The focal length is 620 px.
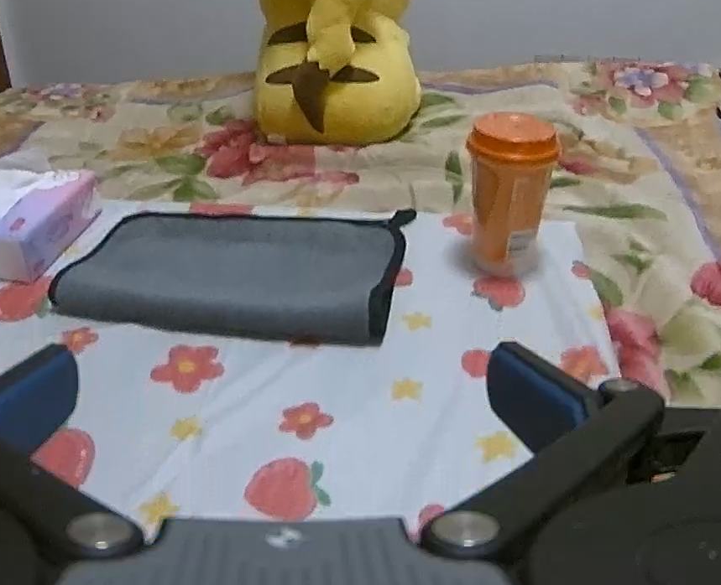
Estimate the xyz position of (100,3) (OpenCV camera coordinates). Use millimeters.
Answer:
(-827, -916, 1709)

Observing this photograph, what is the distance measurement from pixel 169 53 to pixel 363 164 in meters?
1.325

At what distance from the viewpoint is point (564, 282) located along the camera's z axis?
1.787 feet

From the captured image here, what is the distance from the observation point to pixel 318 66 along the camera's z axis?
0.754 meters

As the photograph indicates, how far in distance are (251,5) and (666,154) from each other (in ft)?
4.437

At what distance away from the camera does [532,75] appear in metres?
1.010

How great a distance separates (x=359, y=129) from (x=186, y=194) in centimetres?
24.8

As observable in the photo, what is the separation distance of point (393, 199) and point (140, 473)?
0.445 meters

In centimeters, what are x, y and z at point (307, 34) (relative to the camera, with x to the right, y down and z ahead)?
(-6.6, -34.1, 77.3)

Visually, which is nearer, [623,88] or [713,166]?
[713,166]

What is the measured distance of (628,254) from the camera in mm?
591

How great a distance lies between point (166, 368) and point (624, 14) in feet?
5.585

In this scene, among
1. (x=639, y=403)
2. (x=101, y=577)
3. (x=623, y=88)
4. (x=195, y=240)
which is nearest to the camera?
(x=101, y=577)

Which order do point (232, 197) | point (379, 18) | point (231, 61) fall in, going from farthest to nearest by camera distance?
point (231, 61) → point (379, 18) → point (232, 197)

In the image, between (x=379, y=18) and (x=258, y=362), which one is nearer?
(x=258, y=362)

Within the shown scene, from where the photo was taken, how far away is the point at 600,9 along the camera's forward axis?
159.4cm

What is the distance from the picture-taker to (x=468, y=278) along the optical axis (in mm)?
553

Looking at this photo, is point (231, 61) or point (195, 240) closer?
point (195, 240)

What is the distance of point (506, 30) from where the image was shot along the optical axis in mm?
1668

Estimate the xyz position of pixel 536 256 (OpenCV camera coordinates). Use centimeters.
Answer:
(16.8, -3.1, 57.6)

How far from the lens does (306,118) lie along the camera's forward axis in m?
0.801

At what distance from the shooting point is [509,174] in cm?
48.8

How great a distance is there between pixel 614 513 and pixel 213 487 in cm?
34.3
